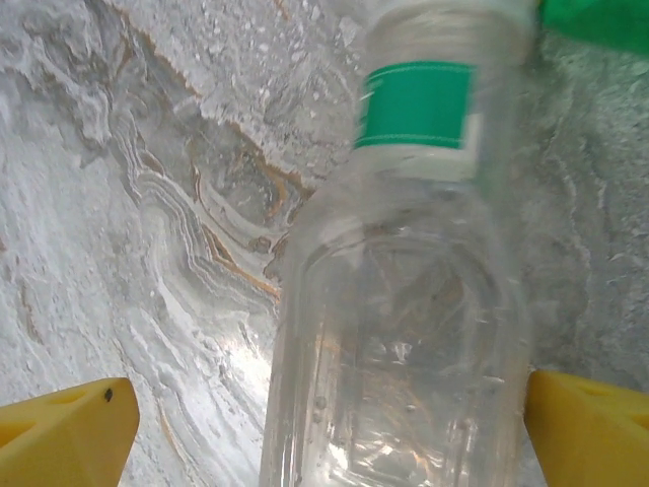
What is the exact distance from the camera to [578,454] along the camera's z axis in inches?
2.94

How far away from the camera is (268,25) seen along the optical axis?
0.510ft

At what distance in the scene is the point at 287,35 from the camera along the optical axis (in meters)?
0.152

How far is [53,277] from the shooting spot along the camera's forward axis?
0.629ft

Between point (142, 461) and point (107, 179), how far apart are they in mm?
127

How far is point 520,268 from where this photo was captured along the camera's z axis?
0.123 metres

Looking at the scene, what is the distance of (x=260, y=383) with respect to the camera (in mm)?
153

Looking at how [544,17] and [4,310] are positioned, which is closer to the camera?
[544,17]

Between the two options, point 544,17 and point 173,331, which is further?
point 173,331

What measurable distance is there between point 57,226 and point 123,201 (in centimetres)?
4.3

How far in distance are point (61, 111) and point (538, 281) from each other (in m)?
0.222

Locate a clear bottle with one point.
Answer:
(406, 304)

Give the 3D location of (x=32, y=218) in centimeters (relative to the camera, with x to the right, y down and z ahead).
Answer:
(-14.8, -1.3, 19.8)

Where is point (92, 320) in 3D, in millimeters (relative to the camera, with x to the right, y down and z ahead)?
(-108, 35, 182)

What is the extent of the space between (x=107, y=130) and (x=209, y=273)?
8.7cm

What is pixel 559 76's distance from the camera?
0.121 m

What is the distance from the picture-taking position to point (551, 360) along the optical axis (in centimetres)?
12.0

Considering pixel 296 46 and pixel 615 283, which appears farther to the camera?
pixel 296 46
